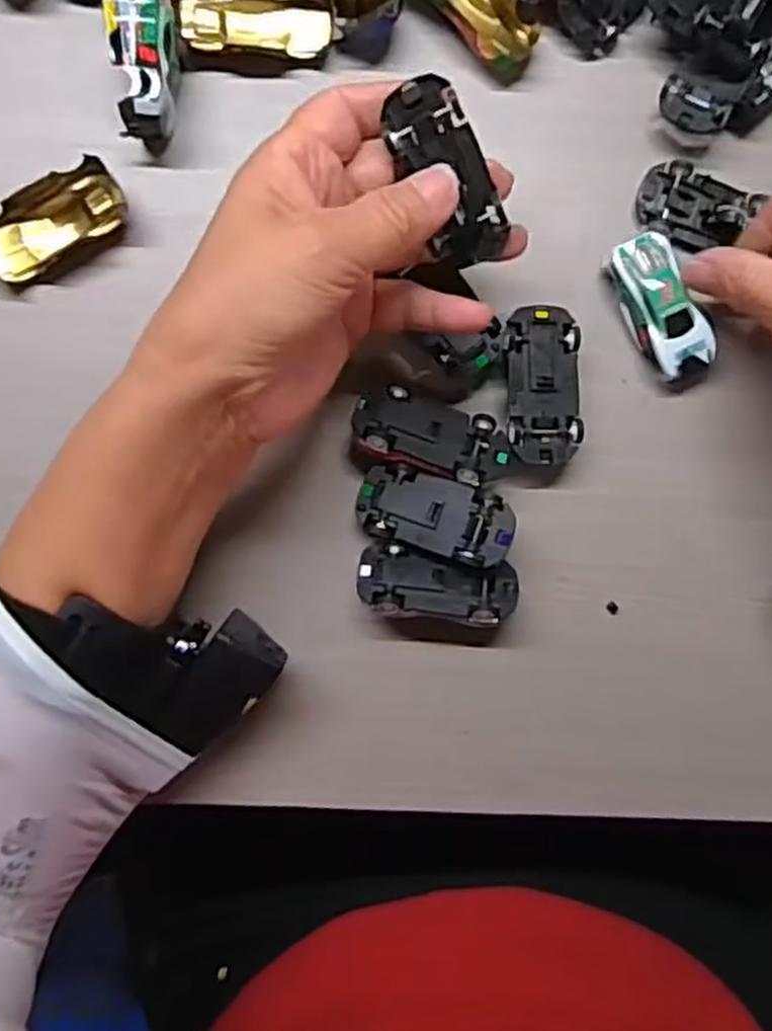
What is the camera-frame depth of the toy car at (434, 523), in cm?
33.7
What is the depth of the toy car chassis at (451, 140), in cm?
29.3
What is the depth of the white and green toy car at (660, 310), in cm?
34.5
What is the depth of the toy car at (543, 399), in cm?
34.4
